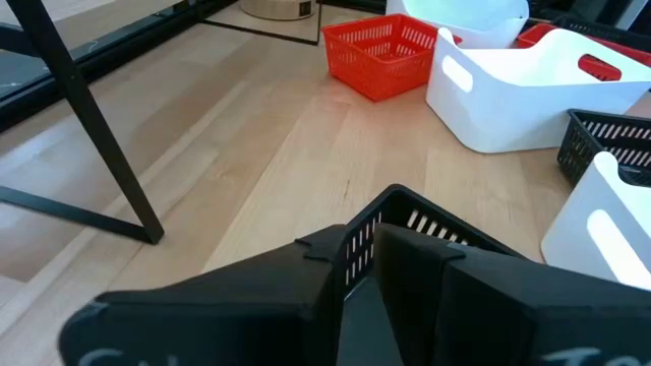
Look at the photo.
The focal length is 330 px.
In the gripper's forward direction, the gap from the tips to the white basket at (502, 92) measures 23 cm.
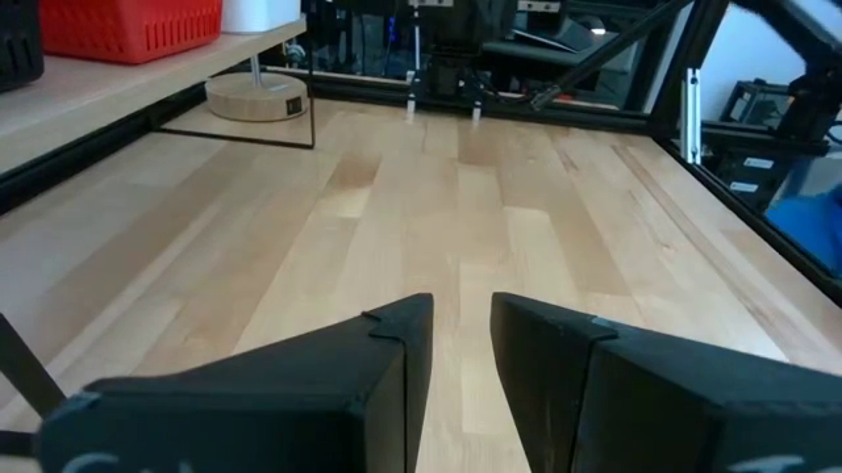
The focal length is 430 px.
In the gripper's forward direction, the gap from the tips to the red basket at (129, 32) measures 16 cm.
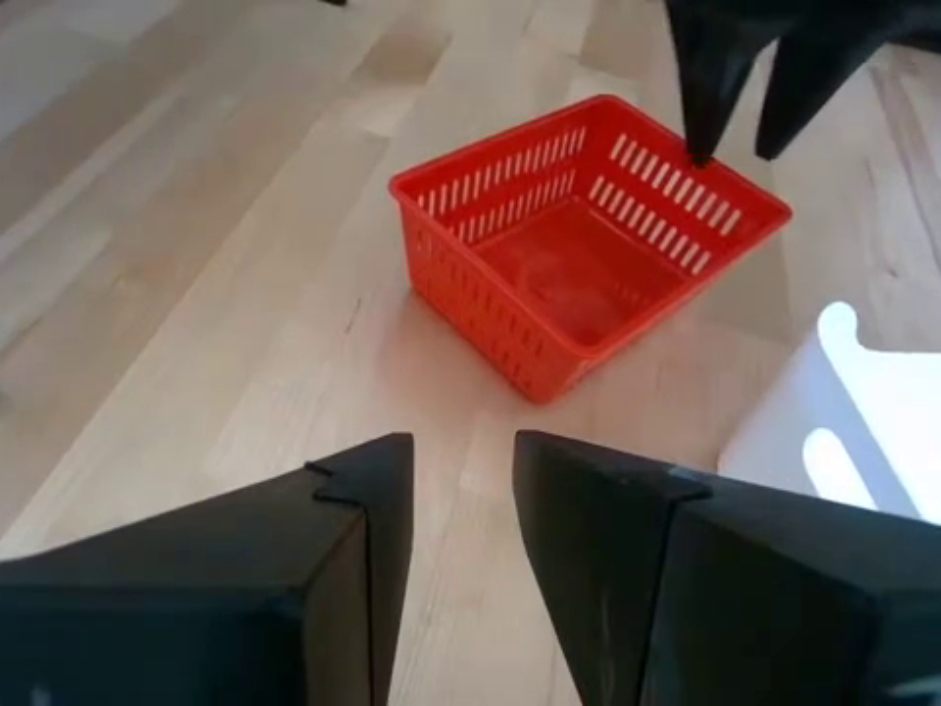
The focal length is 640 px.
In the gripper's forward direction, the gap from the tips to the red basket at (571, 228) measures 26 cm.
